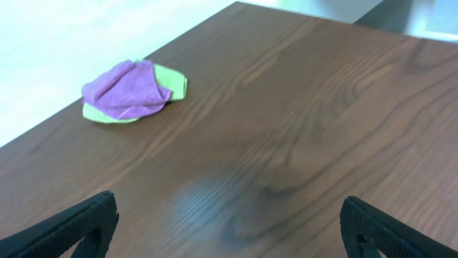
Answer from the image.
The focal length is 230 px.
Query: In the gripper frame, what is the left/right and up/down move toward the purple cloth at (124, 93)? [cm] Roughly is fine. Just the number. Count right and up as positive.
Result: (-20, -5)
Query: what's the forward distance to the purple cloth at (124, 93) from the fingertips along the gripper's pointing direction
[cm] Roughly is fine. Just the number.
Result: 36
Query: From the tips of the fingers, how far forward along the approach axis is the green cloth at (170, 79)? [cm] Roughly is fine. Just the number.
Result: 42
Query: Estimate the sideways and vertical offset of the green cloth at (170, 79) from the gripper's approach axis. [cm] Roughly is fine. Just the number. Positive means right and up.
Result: (-12, -4)
